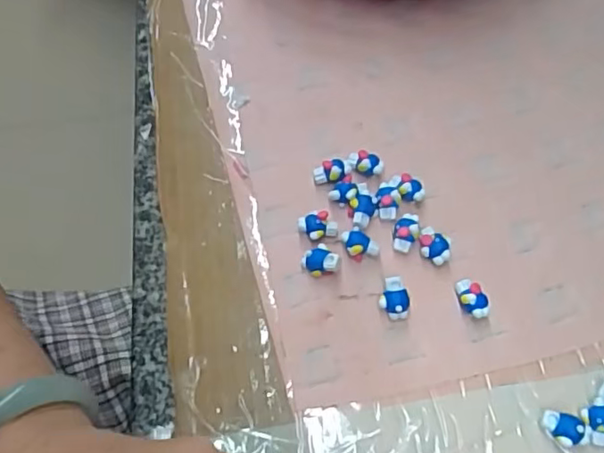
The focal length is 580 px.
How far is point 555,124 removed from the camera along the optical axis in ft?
1.183

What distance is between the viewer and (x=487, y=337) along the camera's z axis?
298 mm

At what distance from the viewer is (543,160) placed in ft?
1.143

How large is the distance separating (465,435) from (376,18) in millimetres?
280

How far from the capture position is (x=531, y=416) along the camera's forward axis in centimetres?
28.0

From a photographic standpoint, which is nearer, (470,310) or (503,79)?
(470,310)

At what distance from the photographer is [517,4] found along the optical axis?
41.0cm

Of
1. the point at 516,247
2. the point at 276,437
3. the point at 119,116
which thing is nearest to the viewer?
the point at 276,437

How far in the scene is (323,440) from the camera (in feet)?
0.909

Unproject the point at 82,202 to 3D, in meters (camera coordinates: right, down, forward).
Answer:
(-0.859, -0.093, 2.290)

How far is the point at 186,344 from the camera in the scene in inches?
11.99

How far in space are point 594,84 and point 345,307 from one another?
23.0 centimetres

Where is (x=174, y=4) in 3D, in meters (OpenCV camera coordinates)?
(-0.089, -0.156, 0.409)

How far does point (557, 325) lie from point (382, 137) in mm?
149

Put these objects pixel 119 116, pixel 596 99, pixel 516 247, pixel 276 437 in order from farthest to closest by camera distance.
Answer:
pixel 119 116, pixel 596 99, pixel 516 247, pixel 276 437

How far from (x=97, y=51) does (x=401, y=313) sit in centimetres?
175.5

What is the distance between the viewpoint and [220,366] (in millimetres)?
297

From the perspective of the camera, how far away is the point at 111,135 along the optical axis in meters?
2.053

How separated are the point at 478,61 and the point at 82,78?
1.785 meters

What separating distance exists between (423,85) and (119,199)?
6.741 ft

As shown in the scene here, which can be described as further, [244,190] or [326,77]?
[326,77]

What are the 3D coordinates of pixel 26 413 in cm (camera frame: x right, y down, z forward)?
(-10.5, 7.1, 22.4)
